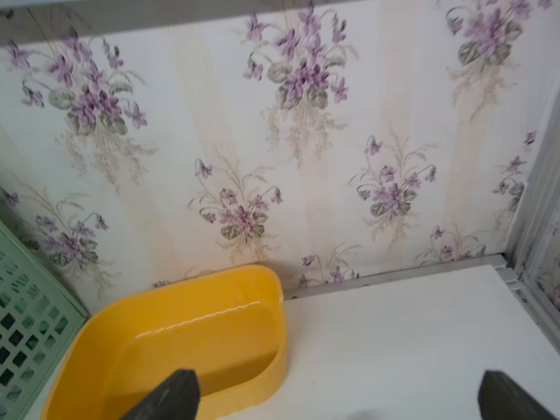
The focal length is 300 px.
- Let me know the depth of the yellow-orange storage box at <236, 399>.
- Its depth is about 32.5 cm.
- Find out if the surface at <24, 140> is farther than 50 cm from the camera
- no
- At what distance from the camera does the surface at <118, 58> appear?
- Roughly 35.0 cm from the viewpoint.
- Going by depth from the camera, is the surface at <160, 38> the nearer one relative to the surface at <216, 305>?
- yes
